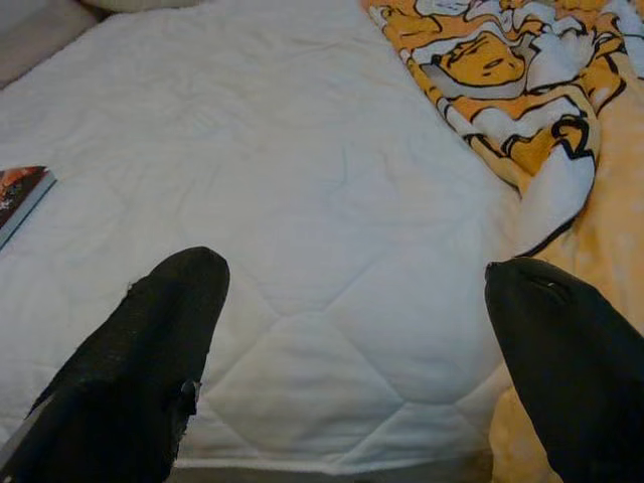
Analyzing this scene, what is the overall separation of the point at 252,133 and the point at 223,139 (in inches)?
1.44

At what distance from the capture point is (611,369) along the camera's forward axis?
2.48 inches

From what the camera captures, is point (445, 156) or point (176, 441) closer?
point (176, 441)

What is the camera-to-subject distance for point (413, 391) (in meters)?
0.305

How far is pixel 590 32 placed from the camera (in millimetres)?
532

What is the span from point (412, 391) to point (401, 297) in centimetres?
7.0

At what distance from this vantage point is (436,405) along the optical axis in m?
0.305

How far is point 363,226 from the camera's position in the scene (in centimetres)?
37.1

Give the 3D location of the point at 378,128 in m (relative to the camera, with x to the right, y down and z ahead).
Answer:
(0.063, -0.135, 0.483)

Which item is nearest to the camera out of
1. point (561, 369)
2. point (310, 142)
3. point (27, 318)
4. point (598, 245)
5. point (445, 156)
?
point (561, 369)

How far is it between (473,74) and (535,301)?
512 mm

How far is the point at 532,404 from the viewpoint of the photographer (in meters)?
0.078

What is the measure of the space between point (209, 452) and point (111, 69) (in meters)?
0.766

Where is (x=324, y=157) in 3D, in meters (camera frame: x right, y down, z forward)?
(0.000, -0.095, 0.459)

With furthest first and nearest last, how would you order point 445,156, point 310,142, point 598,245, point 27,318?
point 310,142
point 445,156
point 27,318
point 598,245

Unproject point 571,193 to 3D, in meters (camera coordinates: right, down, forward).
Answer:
(0.177, -0.036, 0.293)

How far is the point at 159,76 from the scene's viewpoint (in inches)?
28.46

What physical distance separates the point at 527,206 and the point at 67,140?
60.5 centimetres

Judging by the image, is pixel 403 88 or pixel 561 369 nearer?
pixel 561 369

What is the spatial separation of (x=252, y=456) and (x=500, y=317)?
0.949 ft

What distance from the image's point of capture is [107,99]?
0.683 m

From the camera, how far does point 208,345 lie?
0.092 metres

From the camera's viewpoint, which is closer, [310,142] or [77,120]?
[310,142]
